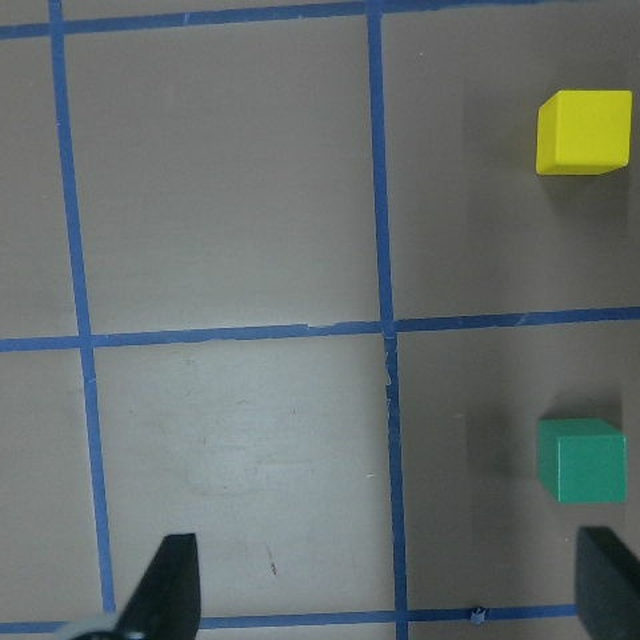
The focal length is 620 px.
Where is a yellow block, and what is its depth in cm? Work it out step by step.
Pixel: (584, 131)
Edges: (536, 132), (631, 132)
Apparent size = 631 − 536 = 95 px
True size ≈ 6.4 cm
Distance from the camera = focal length × true size ÷ apparent size = 620 × 6.4 ÷ 95 = 41.8 cm
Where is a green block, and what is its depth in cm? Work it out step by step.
Pixel: (583, 460)
Edges: (538, 460), (627, 460)
Apparent size = 627 − 538 = 89 px
True size ≈ 6.3 cm
Distance from the camera = focal length × true size ÷ apparent size = 620 × 6.3 ÷ 89 = 43.9 cm
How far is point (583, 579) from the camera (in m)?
0.14
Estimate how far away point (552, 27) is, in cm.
45.6
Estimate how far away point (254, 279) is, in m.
0.48
